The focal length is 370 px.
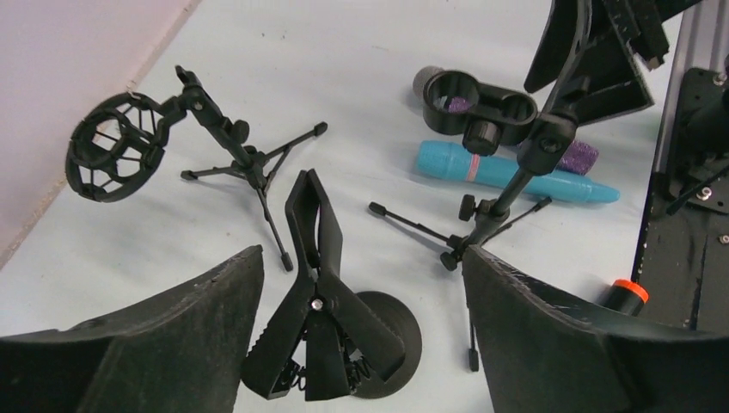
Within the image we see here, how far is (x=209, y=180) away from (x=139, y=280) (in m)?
0.15

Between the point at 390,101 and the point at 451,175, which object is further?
the point at 390,101

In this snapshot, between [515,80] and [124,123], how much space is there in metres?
0.47

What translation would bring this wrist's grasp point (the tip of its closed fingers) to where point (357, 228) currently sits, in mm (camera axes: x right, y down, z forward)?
(-11, 7, 300)

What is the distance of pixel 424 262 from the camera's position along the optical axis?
0.43 metres

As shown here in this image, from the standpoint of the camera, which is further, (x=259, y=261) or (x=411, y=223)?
(x=411, y=223)

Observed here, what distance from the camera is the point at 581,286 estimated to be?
41.0cm

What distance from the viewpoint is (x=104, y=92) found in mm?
534

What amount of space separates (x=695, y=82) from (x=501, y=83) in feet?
0.81

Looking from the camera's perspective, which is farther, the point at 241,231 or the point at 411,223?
the point at 241,231

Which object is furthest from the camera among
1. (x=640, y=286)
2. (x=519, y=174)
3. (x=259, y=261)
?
(x=640, y=286)

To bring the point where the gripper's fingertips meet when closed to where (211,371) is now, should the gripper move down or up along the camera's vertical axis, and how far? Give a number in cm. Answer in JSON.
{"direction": "down", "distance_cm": 2.5}

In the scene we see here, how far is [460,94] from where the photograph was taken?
0.19 metres

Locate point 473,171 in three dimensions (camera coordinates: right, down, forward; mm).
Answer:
(124, -41, 431)

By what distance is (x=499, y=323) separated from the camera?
109 millimetres

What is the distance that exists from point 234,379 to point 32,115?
0.54 m

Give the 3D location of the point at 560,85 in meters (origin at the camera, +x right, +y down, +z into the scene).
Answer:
(0.144, -0.090, 0.273)

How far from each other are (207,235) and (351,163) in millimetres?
201

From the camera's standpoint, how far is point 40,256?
0.46m

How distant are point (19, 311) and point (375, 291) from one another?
42.8 cm

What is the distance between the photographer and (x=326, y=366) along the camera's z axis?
4.53 inches

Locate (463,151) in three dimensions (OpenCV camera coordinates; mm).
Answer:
(113, -65, 433)

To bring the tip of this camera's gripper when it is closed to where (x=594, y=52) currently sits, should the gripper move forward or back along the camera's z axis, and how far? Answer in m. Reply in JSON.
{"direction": "forward", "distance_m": 0.101}

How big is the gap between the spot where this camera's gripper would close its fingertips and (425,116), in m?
0.09

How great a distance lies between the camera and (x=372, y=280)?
0.43 m

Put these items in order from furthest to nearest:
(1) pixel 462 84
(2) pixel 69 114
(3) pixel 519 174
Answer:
(2) pixel 69 114 → (3) pixel 519 174 → (1) pixel 462 84

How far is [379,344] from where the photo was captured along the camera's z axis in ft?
0.37
